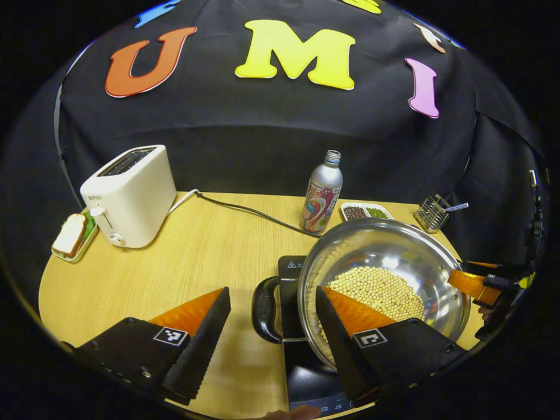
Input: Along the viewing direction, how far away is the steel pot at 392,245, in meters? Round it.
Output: Measured from the camera, the steel pot at 392,245 is 0.25 m away.
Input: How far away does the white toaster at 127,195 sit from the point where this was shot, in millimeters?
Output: The distance between the lens and the white toaster at 127,195 is 227 mm.
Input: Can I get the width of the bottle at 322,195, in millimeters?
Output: Width-wise, the bottle at 322,195 comes in at 62 mm.
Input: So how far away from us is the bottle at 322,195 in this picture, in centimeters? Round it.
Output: The distance between the lens and the bottle at 322,195 is 33 cm.
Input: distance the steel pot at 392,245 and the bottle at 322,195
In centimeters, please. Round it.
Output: The steel pot at 392,245 and the bottle at 322,195 are 16 cm apart.
